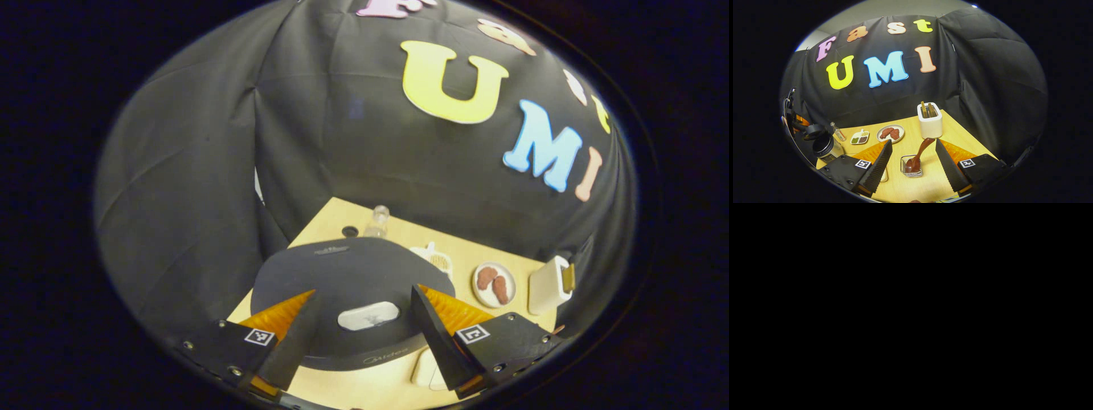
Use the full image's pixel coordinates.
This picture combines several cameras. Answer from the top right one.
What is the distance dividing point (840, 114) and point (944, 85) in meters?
1.148

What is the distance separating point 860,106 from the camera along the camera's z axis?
755 millimetres

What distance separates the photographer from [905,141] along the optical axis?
497 millimetres

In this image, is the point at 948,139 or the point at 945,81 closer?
the point at 948,139

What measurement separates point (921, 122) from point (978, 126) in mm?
654

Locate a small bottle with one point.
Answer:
(837, 132)

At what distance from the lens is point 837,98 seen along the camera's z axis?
2.140ft

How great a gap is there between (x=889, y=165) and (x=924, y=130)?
0.284 meters

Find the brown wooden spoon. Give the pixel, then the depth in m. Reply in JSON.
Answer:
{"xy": [918, 156], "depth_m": 0.281}

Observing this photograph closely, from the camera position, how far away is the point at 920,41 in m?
0.731

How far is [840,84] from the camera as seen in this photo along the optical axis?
63.0 cm

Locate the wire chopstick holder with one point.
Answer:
(911,169)

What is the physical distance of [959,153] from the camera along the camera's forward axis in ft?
0.282

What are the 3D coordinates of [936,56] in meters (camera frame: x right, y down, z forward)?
(0.248, -0.565, 0.820)

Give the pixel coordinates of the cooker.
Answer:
(824, 147)

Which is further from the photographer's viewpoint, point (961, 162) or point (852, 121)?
point (852, 121)

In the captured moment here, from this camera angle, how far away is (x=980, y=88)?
0.661 metres

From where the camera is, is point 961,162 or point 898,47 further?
point 898,47

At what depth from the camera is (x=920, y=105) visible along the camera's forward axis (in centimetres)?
59.5

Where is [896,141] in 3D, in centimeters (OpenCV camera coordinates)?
(-10.0, 26.0, 49.8)

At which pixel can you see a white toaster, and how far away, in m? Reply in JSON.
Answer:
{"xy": [931, 124], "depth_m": 0.438}

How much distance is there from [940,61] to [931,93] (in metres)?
0.405

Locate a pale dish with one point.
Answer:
(885, 175)
